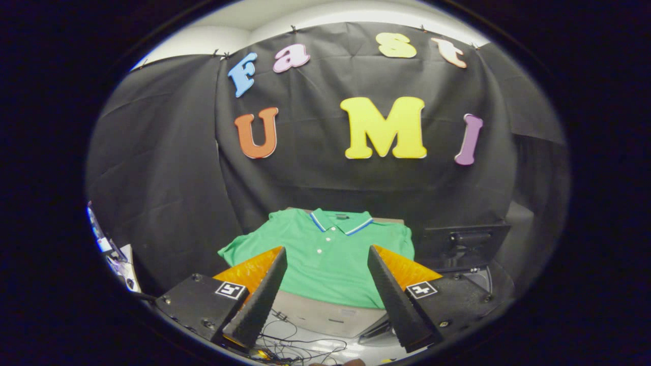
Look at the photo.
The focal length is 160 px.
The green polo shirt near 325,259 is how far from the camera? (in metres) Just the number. 0.297
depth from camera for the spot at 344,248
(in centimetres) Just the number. 32.8
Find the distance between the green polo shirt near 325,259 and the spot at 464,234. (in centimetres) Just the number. 94.2
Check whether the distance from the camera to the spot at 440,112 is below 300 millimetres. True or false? false
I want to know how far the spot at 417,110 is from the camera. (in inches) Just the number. 22.7
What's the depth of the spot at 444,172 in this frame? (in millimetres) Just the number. 656
